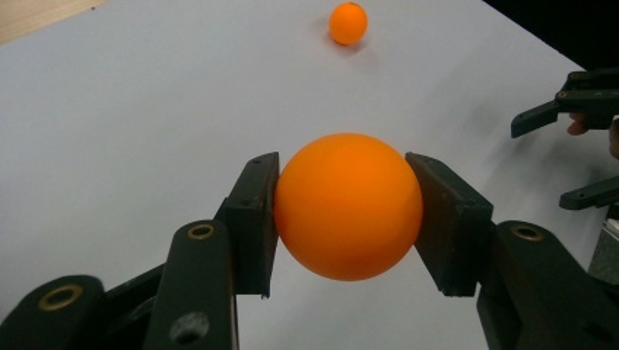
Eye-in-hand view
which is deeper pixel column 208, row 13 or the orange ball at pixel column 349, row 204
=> pixel column 208, row 13
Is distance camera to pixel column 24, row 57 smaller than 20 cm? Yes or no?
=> no
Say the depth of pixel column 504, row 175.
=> approximately 30.9 cm
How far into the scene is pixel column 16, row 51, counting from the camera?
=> approximately 26.4 cm
